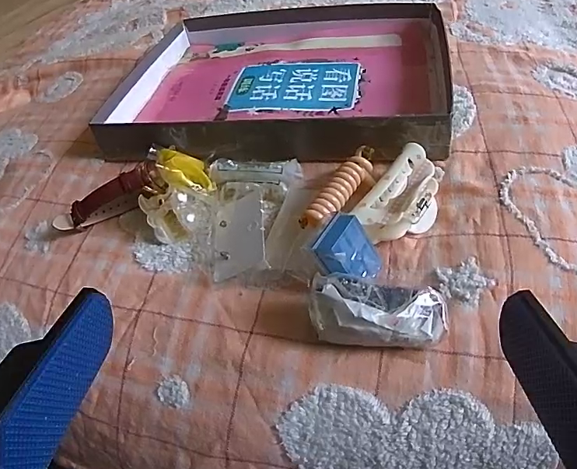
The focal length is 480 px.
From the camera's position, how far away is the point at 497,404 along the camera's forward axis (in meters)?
0.23

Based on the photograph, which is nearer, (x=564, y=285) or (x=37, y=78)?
(x=564, y=285)

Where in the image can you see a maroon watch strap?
(106, 197)

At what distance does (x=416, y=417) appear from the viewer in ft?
0.77

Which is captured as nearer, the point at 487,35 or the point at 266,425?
the point at 266,425

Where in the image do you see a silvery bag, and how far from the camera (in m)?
(378,313), 0.246 m

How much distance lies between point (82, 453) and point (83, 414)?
4.0 cm

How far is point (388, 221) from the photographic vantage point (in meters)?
0.29

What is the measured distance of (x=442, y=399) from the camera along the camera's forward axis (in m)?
0.23

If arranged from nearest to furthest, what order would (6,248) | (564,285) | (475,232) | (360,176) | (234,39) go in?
(564,285), (475,232), (360,176), (6,248), (234,39)

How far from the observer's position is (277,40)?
1.682 feet

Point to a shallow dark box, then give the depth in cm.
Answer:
(281, 140), 35.1 cm

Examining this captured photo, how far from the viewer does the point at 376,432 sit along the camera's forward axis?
0.784 ft

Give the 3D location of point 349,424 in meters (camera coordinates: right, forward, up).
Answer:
(0.032, 0.243, -0.103)

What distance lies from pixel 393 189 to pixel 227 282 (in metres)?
0.12

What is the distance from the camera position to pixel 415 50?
456 millimetres

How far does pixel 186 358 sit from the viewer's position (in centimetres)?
27.8

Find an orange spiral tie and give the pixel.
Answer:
(339, 189)

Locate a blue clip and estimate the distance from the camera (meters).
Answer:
(343, 247), 0.269 meters

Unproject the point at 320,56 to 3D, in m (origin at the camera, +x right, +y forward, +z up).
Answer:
(0.033, 0.471, 0.184)

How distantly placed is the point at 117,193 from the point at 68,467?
0.22m

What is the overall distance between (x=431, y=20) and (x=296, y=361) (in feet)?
1.27
